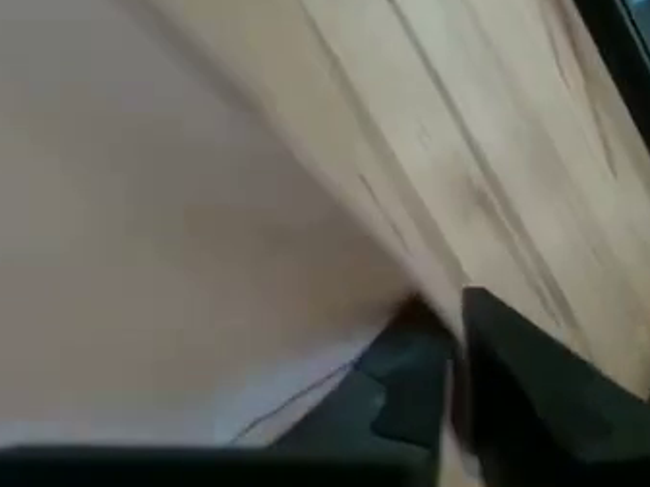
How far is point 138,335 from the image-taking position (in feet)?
0.47

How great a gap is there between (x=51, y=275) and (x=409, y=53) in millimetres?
144

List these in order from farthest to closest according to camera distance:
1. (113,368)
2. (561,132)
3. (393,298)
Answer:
(561,132) → (393,298) → (113,368)

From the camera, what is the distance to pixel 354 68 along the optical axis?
0.20m

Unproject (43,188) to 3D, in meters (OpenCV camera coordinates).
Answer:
(-0.059, -0.012, 0.140)

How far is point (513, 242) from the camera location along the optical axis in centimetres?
23.8

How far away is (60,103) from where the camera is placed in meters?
0.15

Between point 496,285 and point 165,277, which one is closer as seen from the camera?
point 165,277

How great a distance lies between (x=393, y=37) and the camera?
221 millimetres

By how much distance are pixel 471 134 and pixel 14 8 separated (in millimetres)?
156

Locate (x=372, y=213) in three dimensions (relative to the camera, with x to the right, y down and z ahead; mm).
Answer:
(15, -9, 196)

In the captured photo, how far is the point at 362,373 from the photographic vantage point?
0.237 feet

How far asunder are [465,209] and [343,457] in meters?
0.20

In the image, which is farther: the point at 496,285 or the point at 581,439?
the point at 496,285

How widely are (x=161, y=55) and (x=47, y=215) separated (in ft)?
0.17

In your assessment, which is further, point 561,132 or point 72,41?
point 561,132

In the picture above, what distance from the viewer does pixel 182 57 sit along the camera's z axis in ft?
0.55

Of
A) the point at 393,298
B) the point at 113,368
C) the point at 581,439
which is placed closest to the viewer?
the point at 581,439

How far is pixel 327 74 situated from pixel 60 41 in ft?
0.26

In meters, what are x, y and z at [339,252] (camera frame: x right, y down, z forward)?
(0.005, 0.002, 0.184)

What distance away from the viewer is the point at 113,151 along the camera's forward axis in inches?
5.91

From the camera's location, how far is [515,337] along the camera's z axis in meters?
0.08

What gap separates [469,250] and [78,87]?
135 millimetres
